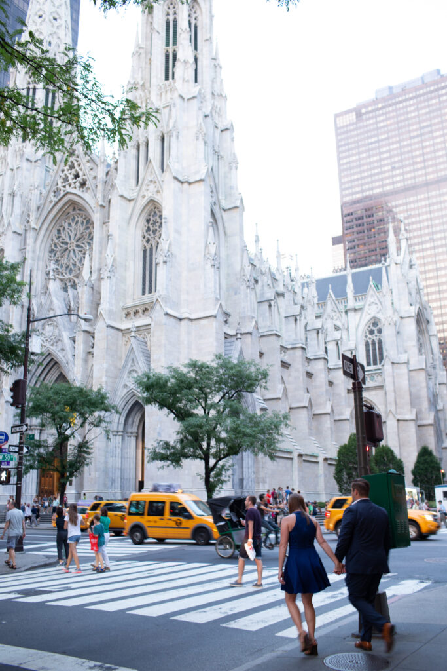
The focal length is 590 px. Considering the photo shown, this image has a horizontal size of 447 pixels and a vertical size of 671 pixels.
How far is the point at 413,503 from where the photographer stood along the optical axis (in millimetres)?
32688

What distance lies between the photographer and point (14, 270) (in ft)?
63.2

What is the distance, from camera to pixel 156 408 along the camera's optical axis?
28.4m

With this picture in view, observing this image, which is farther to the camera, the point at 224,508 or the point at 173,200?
the point at 173,200

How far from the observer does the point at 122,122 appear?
955cm

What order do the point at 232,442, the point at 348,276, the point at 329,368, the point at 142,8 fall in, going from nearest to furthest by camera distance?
the point at 142,8 → the point at 232,442 → the point at 329,368 → the point at 348,276

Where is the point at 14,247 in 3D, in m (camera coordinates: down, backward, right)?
(-5.80, -38.84, -13.79)

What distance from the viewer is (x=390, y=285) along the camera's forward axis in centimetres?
5528

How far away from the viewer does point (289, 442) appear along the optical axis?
3550 cm

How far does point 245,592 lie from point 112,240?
26854mm

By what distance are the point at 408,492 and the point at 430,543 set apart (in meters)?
15.9

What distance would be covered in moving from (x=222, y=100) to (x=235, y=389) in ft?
72.8

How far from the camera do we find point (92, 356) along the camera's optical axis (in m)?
33.6

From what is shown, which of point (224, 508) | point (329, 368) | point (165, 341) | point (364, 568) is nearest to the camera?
point (364, 568)

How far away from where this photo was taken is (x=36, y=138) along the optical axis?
377 inches

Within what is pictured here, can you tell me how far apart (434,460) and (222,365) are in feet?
85.2

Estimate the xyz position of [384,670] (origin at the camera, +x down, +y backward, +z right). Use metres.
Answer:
(2.67, -4.72, 1.29)

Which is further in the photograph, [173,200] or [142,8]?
[173,200]

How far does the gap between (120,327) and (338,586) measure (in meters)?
24.2

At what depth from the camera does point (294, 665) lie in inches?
199

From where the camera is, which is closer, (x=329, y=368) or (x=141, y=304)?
(x=141, y=304)

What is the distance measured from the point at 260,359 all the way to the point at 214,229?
8287 millimetres

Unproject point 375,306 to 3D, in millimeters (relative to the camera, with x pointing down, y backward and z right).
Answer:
(-2713, -54969, 14206)
